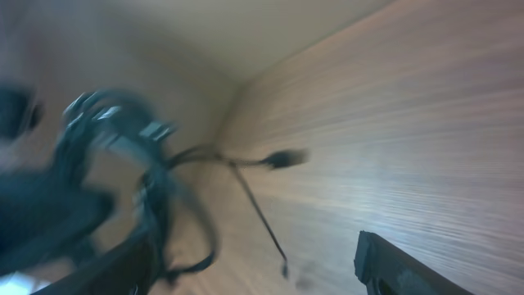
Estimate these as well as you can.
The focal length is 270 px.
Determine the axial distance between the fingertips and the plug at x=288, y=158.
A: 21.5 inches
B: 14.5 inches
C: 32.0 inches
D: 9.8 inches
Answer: B
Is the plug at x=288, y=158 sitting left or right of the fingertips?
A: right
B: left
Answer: A
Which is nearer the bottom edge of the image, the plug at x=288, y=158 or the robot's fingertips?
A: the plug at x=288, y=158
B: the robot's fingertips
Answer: B
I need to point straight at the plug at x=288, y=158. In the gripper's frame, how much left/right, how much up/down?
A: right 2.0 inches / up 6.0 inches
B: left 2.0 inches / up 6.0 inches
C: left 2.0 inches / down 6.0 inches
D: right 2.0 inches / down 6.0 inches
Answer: D
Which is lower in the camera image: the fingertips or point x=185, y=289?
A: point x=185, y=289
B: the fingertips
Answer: A
